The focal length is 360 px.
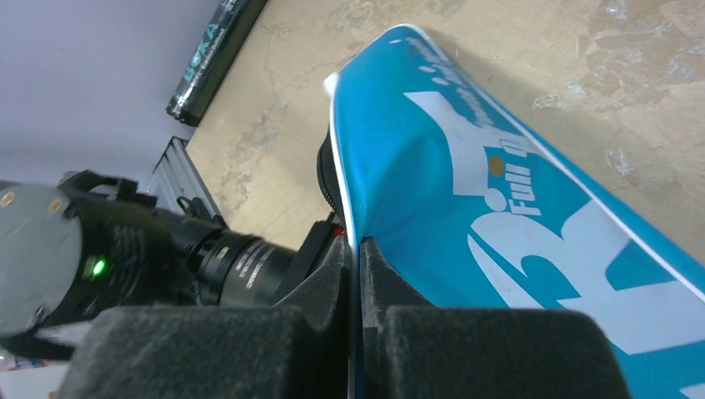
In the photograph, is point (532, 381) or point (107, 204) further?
point (107, 204)

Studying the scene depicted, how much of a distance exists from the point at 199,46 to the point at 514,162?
59.8 centimetres

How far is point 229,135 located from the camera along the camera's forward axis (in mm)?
625

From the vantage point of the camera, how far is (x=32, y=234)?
13.4 cm

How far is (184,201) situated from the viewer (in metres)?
0.616

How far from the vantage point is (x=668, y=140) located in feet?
0.847

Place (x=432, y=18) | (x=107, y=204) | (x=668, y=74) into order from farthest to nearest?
(x=432, y=18) > (x=668, y=74) > (x=107, y=204)

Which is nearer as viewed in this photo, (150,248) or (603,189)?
(150,248)

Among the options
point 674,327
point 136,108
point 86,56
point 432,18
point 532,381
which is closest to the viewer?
point 532,381

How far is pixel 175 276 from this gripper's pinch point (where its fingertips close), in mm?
103

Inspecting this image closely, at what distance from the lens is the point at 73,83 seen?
593 millimetres

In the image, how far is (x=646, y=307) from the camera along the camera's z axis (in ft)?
0.750

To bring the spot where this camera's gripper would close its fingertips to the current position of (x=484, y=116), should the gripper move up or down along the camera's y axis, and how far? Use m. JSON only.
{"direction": "up", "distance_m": 0.087}

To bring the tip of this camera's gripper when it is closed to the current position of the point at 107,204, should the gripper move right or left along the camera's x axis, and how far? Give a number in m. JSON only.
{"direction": "left", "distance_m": 0.107}

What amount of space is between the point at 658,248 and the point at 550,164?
0.091 m

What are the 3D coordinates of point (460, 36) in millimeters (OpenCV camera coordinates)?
(107, -180, 381)

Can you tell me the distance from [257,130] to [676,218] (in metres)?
0.519

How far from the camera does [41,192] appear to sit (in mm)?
138

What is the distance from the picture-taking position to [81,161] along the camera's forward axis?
673 millimetres

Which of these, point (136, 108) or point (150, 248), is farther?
point (136, 108)

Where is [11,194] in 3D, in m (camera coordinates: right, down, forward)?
(-0.135, -0.004, 0.138)

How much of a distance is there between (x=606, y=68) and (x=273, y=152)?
414 mm

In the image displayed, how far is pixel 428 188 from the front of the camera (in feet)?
0.643

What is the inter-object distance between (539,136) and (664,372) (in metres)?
0.189

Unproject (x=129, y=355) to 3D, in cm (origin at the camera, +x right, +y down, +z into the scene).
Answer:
(-2.0, 1.3, 3.1)

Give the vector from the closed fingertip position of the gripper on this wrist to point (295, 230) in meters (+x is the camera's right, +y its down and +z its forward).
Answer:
(-0.082, 0.018, 0.327)

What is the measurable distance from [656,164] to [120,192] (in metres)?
0.368
